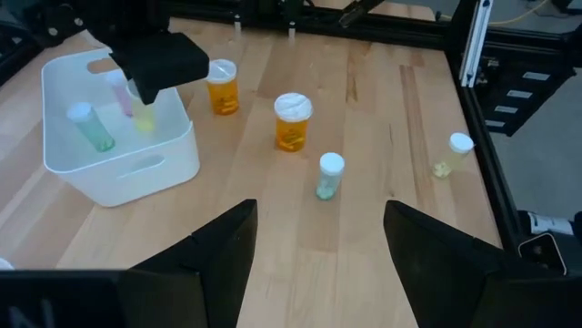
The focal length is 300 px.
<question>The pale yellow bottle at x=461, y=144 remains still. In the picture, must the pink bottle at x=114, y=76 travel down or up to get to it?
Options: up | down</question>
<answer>down</answer>
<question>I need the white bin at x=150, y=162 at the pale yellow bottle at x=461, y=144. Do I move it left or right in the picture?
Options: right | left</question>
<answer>right</answer>
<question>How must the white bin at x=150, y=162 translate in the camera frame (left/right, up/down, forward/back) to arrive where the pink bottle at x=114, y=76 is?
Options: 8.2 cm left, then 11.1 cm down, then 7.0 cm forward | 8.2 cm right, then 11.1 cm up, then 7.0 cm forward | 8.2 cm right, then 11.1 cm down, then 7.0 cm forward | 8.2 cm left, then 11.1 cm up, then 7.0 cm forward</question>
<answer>8.2 cm left, then 11.1 cm up, then 7.0 cm forward</answer>
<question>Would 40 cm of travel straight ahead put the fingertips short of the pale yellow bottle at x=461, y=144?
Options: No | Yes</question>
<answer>No</answer>
